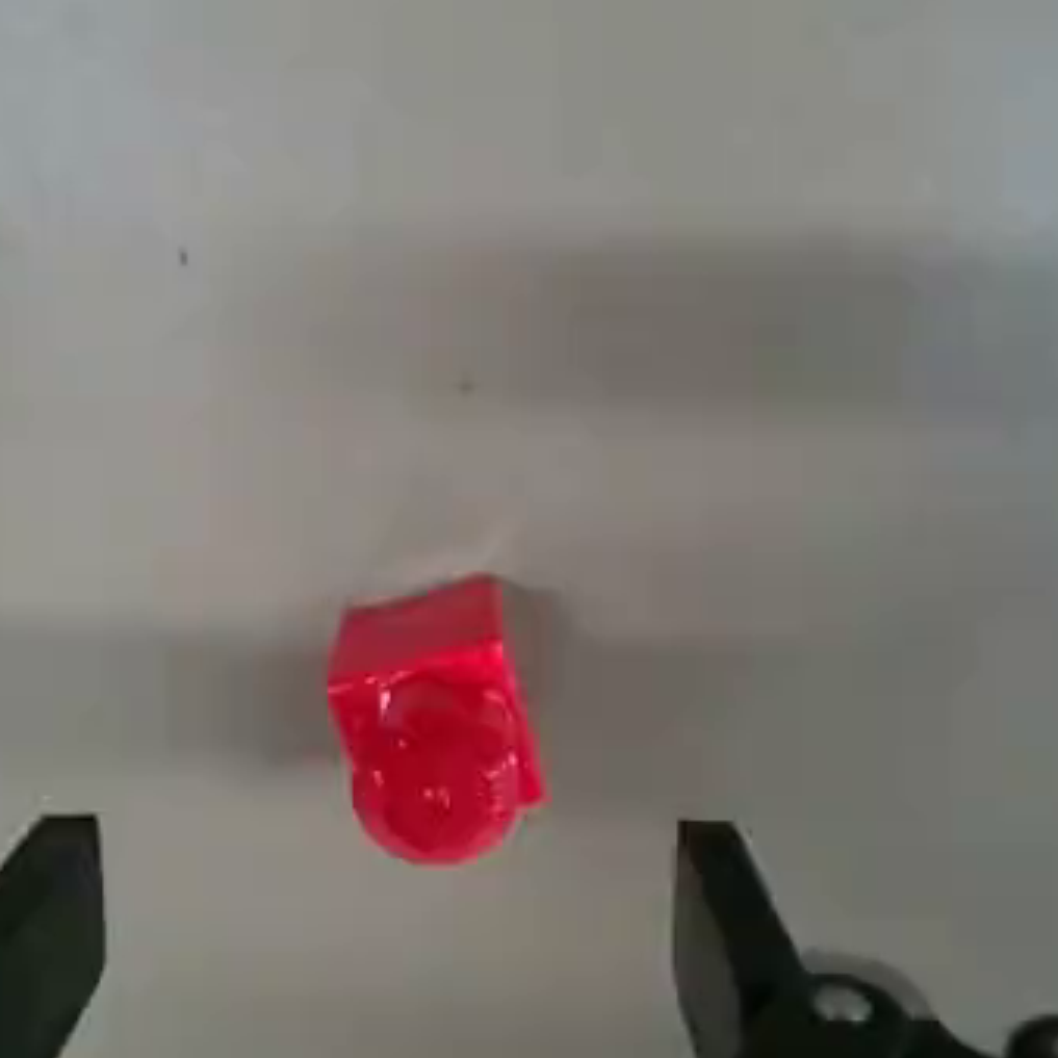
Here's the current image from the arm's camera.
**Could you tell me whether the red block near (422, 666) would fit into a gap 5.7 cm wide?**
Yes

